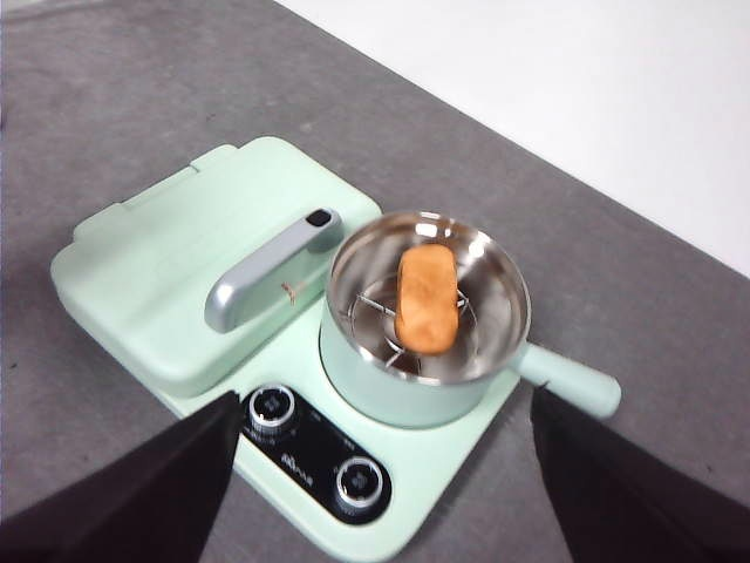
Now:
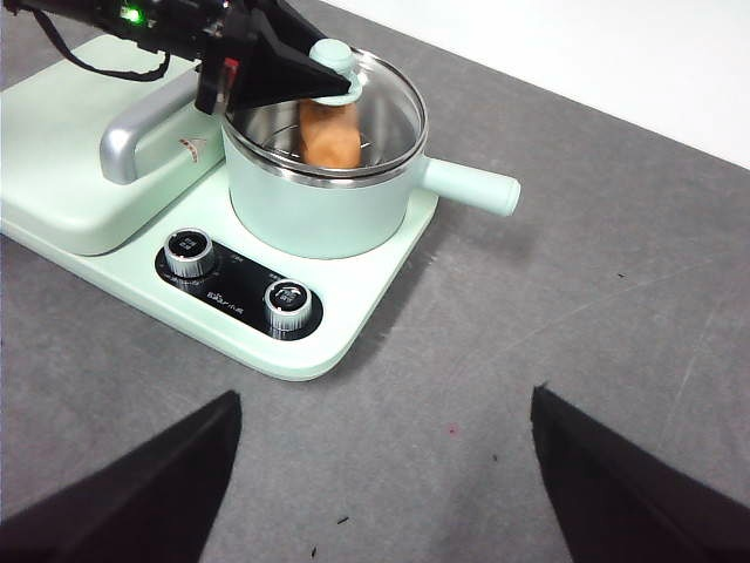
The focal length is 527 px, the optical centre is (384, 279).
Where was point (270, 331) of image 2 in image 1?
[336, 512]
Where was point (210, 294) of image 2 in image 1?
[284, 457]
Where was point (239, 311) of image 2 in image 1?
[310, 482]
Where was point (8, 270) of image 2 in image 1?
[103, 377]
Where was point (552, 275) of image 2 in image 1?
hidden
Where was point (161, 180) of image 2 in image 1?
[257, 326]
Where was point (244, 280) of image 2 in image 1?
[319, 444]
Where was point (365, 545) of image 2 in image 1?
out of view
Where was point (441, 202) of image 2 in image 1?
hidden
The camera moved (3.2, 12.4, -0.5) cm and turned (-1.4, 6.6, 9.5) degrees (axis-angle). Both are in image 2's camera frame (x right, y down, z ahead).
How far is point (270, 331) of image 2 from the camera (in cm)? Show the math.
Same point in image 1: (336, 512)
Lens distortion: small
Without the rotation = (336, 512) rotated by (1.4, -6.6, -9.5) degrees = (314, 509)
Shift in y = 509 - 331 = 178 px
Pixels from centre = 509 - 279 = 230 px
Depth = (focal length · move down - pixels from centre · move ahead) / shift = (527 · 12.4 - 230 · (-0.5)) / 178 = (6534.8 - (-115)) / 178 = 6649.8 / 178 = 37.4 cm
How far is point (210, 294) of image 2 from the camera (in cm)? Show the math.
Same point in image 1: (284, 457)
Lens distortion: small
Without the rotation = (284, 457) rotated by (1.4, -6.6, -9.5) degrees = (252, 466)
Shift in y = 466 - 294 = 172 px
Pixels from centre = 466 - 279 = 187 px
Depth = (focal length · move down - pixels from centre · move ahead) / shift = (527 · 12.4 - 187 · (-0.5)) / 172 = (6534.8 - (-93.5)) / 172 = 6628.3 / 172 = 38.5 cm
